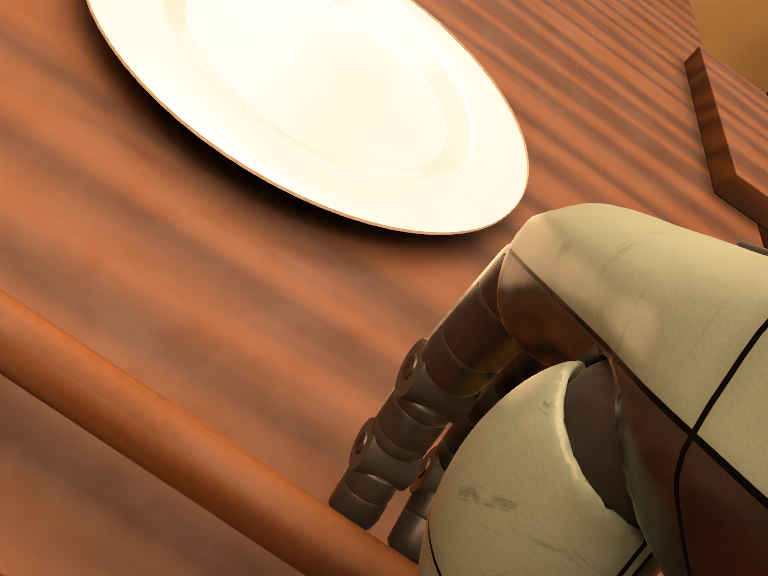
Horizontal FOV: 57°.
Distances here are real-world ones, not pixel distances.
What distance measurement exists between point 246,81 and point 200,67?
0.029 m

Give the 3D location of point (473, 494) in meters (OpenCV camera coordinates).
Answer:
(0.012, 0.027, 0.093)

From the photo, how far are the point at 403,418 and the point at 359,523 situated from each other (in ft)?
0.105

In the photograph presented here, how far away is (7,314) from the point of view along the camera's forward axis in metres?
0.163

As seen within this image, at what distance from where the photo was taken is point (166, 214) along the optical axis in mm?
271

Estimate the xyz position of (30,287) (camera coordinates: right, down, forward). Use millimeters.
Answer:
(-112, 0, 223)

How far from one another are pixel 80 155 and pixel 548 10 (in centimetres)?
54.4

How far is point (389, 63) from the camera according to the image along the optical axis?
0.433m

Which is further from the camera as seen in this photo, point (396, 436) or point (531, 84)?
point (531, 84)

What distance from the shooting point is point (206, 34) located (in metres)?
0.352

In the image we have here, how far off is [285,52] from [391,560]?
29.2cm

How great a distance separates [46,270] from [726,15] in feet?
11.754

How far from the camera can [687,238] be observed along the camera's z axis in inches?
3.94

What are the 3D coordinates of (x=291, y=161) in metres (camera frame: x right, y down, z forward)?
(-0.040, -0.055, 0.308)

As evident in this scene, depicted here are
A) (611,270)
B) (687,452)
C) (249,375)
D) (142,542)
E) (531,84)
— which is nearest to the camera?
(687,452)

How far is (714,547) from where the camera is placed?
6.4cm

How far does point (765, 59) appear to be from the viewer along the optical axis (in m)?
3.244

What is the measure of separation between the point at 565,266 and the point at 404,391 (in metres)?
0.066

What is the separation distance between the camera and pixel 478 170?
388mm

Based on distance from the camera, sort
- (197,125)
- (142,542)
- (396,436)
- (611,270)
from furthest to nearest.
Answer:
1. (197,125)
2. (142,542)
3. (396,436)
4. (611,270)

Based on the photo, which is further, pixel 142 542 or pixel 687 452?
pixel 142 542

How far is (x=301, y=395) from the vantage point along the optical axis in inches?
9.86

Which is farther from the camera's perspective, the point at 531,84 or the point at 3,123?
the point at 531,84
